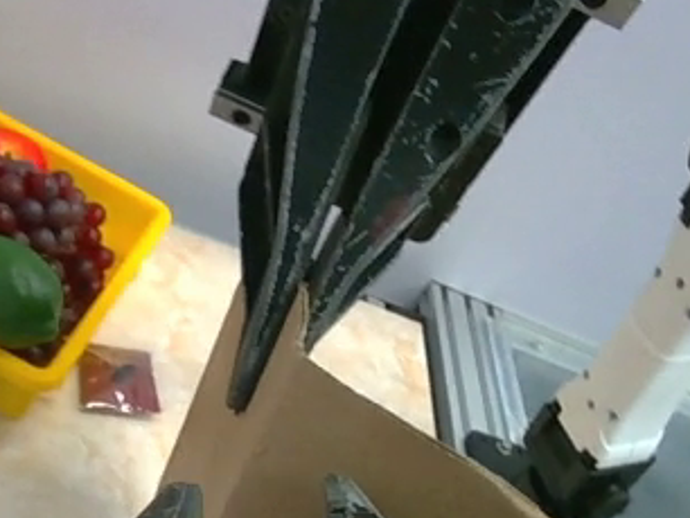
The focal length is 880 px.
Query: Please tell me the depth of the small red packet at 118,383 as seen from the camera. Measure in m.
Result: 0.678 meters
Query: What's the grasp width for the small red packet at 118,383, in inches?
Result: 2.3 inches
